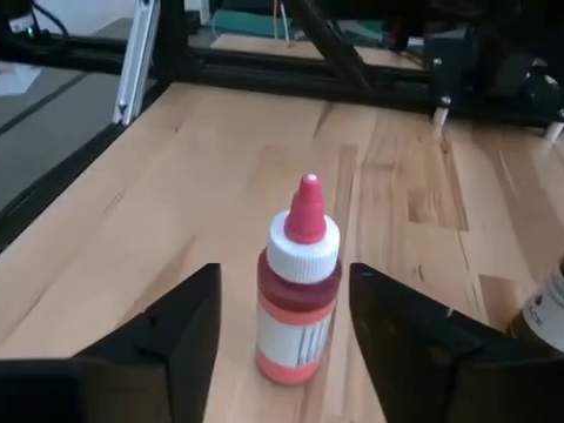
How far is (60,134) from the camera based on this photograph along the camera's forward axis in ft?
6.172

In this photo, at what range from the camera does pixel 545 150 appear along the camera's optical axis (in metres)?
0.377

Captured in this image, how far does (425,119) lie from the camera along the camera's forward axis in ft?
1.360

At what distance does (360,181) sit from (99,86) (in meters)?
2.466

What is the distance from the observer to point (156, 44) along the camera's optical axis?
1.420ft

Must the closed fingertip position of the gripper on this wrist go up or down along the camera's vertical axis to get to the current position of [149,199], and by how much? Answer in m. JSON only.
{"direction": "up", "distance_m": 0.029}

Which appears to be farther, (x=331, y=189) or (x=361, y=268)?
(x=331, y=189)

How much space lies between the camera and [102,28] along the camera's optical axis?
9.216 ft

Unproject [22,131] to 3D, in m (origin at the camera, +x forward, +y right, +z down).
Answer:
(1.893, -1.374, -0.427)

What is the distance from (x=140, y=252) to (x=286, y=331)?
13.9 centimetres

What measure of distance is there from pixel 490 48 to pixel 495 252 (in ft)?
0.728

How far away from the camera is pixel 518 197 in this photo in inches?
12.66

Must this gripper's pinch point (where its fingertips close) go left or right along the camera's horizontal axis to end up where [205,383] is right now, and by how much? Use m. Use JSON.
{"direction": "left", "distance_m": 0.019}

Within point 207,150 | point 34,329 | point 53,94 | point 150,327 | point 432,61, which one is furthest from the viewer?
point 53,94

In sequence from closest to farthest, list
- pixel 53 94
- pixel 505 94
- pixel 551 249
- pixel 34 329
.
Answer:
pixel 34 329 → pixel 551 249 → pixel 505 94 → pixel 53 94

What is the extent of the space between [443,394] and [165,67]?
467 millimetres

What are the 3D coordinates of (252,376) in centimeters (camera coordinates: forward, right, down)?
(19.6, -1.6, 8.6)

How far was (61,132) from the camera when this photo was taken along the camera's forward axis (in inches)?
74.84

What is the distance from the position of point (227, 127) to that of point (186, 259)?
17.6 cm

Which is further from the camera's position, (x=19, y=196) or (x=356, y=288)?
(x=19, y=196)

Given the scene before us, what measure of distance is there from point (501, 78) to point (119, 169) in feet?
1.225

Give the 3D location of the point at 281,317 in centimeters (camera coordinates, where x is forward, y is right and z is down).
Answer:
(15.5, -0.1, 4.3)

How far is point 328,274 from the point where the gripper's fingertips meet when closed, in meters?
0.041

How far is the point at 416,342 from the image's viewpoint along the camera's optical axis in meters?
0.071

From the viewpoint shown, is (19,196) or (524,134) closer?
(19,196)

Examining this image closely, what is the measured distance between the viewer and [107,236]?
0.263m

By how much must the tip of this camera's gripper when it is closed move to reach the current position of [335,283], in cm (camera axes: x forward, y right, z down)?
(4.3, 1.9, 1.0)
